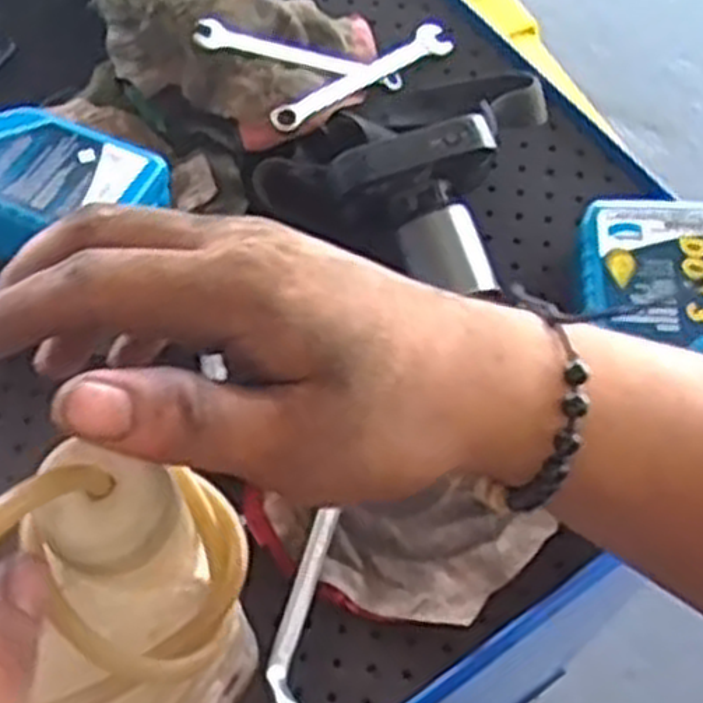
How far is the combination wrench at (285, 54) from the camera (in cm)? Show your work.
Edge pixels: (194, 29), (398, 89)
Physical span across the view: about 11.9 cm
Span in the image = sqrt((398 - 194)^2 + (89 - 29)^2) = 213 px
Focal length: about 1080 px
Distance = focal length * physical span / span in the image = 1080 * 11.9 / 213 = 60.3 cm
